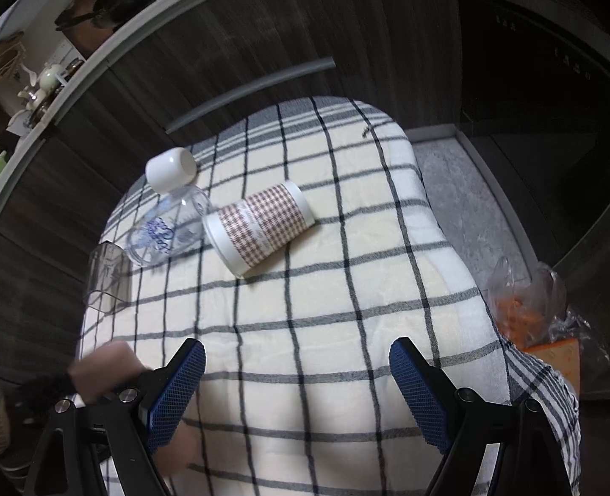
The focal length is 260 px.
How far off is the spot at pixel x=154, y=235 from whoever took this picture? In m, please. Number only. 0.273
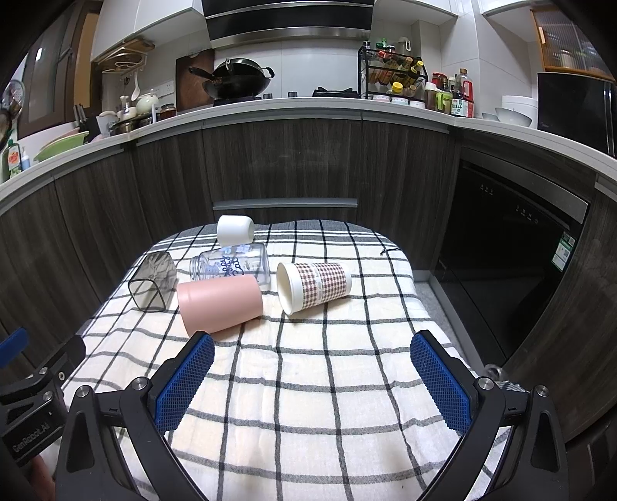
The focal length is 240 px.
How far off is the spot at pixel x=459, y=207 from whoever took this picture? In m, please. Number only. 0.791
